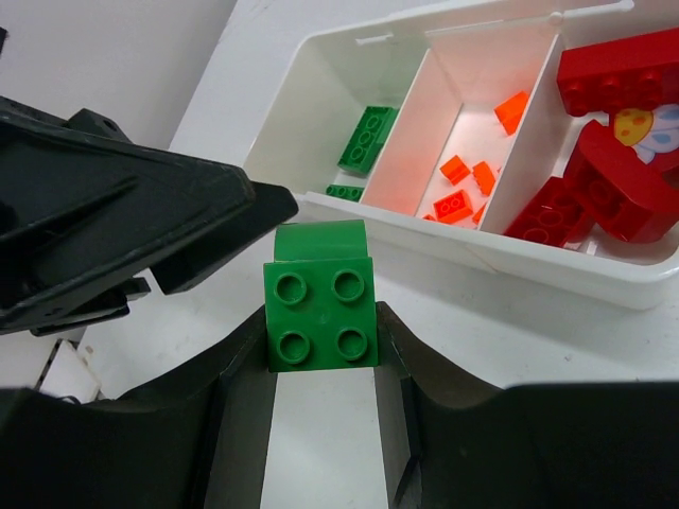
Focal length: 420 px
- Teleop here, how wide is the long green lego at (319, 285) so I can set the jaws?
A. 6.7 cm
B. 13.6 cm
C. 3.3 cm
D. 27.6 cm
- C. 3.3 cm
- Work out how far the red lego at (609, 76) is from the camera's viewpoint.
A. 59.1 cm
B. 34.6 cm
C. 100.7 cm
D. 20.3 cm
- D. 20.3 cm
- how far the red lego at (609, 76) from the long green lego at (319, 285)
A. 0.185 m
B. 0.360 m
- A. 0.185 m
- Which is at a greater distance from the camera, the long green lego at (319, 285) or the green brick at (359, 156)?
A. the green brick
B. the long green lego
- A. the green brick
